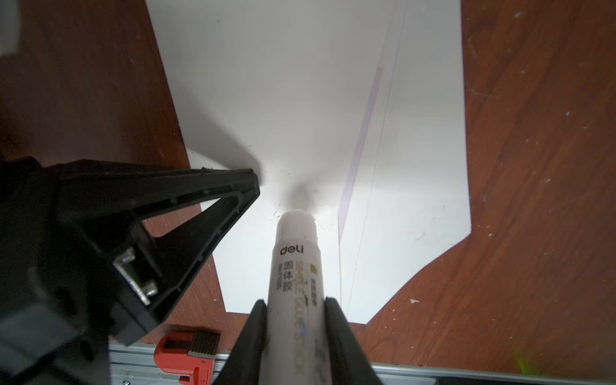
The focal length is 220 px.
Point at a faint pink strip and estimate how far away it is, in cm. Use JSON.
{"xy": [347, 191], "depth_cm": 13.3}
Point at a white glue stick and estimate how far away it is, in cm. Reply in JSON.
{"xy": [296, 352], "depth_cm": 6.7}
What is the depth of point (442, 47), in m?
0.095
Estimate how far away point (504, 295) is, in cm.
17.1
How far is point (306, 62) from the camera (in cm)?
10.1
